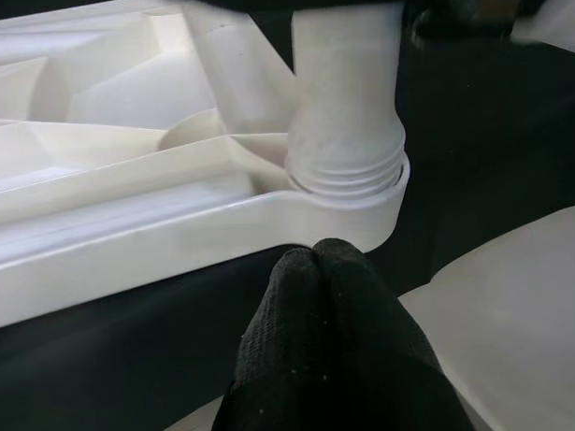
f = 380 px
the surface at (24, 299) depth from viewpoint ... 16 centimeters.
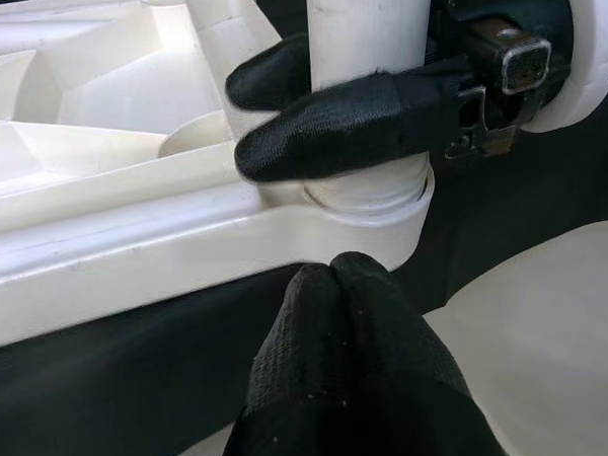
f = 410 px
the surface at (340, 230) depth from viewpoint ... 17 centimeters.
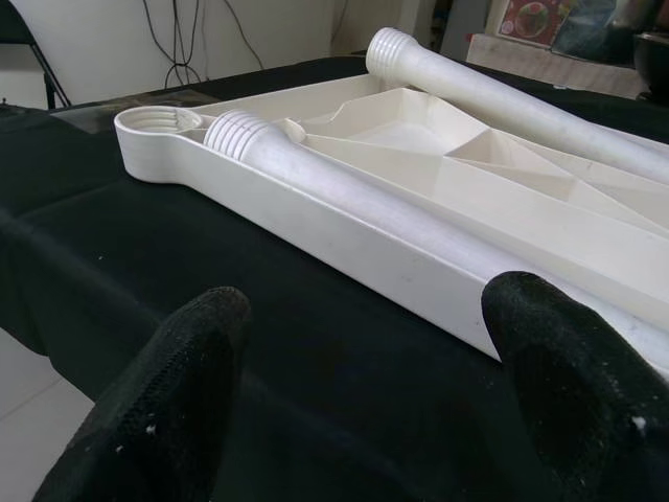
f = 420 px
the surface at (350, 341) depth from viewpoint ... 19 centimeters.
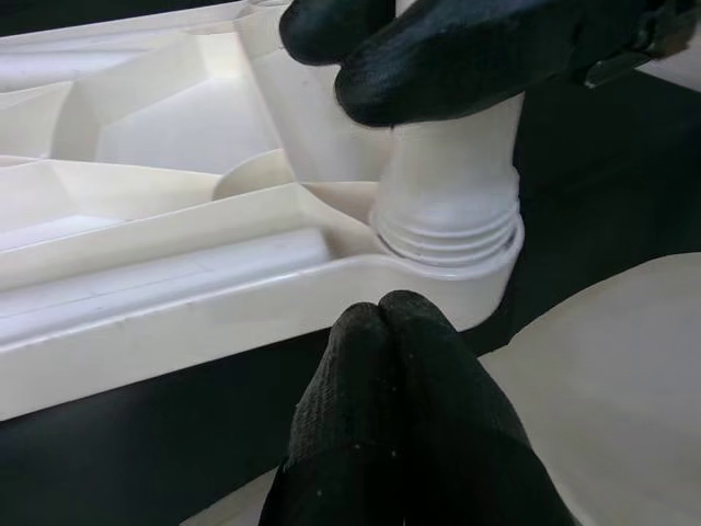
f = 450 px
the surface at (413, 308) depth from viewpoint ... 9 centimeters.
